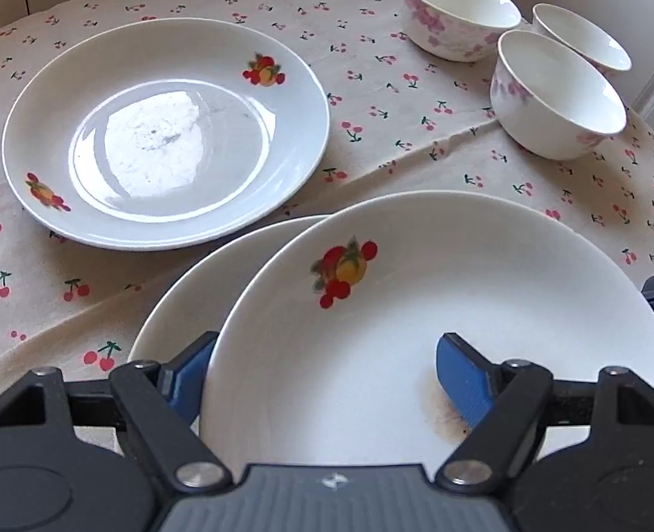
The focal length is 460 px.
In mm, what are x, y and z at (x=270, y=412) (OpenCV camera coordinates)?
(-18, 47, 140)

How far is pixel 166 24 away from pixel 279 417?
256 millimetres

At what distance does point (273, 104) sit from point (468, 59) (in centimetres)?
18.0

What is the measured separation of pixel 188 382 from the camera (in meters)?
0.114

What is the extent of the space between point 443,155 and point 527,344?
15.2 cm

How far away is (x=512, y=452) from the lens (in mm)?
66

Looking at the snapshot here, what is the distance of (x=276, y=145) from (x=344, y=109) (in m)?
0.065

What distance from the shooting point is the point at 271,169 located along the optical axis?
24.1 centimetres

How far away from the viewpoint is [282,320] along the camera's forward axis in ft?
0.485

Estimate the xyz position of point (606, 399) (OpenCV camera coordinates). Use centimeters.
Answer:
(5.7, 2.9, 7.8)

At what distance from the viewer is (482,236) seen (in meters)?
0.169

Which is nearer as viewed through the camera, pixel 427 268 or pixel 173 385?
pixel 173 385

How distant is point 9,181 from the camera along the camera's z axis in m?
0.175

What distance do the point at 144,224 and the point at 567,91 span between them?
1.063 feet

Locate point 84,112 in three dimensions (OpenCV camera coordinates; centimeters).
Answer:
(-15.3, -9.3, 24.4)

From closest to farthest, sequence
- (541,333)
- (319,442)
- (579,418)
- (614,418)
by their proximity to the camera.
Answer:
(614,418) → (579,418) → (319,442) → (541,333)

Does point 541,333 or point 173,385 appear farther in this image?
point 541,333

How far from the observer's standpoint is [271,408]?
0.141 m

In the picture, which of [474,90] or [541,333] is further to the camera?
[474,90]

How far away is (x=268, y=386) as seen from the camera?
0.142 m

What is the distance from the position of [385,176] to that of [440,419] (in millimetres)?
152

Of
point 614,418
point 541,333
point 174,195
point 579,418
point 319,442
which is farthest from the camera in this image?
point 174,195

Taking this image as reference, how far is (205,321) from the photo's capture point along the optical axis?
0.521 ft
